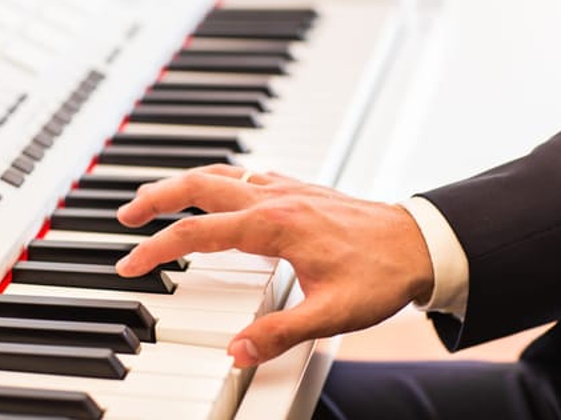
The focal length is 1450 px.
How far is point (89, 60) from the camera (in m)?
1.01
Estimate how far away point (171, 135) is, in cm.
98.1
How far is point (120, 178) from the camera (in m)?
0.92
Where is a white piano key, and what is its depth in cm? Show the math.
Location: (156, 299)
Edges: (4, 291), (263, 304)
Apparent span = √((263 - 4)² + (304 - 291)²) = 259 px
Real span ≈ 14.1 cm
Distance from the camera = focal length · real span / apparent span = 1450 · 14.1 / 259 = 78.9 cm
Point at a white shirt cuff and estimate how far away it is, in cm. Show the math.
Location: (441, 260)
Edges: (423, 198), (461, 320)
Apparent span = √((461 - 423)² + (320 - 198)²) = 128 px
Real span ≈ 7.0 cm
Distance from the camera = focal length · real span / apparent span = 1450 · 7.0 / 128 = 79.3 cm
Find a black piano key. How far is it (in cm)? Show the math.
Location: (89, 278)
Edges: (12, 270), (175, 284)
Apparent span = √((175 - 12)² + (284 - 270)²) = 164 px
Real span ≈ 9.1 cm
Distance from the camera = focal length · real span / apparent span = 1450 · 9.1 / 164 = 80.5 cm
